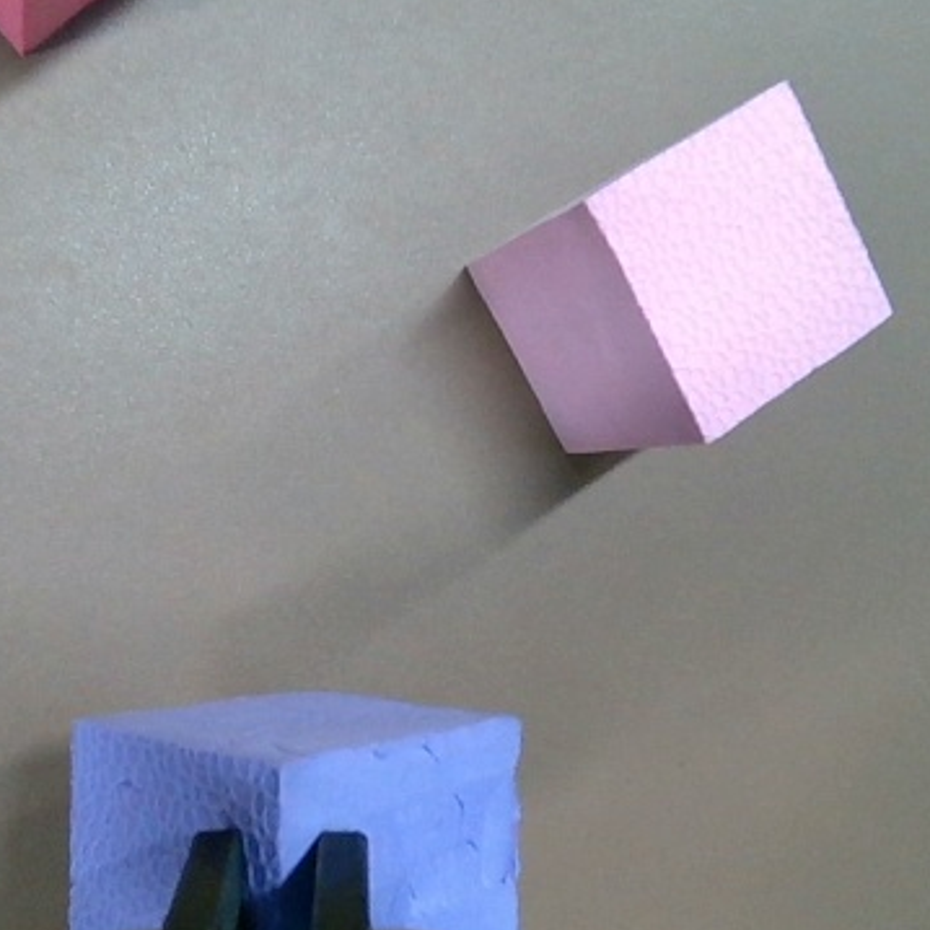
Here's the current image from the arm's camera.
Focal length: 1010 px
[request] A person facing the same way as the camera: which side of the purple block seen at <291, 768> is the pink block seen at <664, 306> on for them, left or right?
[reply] Right
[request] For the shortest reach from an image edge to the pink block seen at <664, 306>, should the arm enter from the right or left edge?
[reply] Right
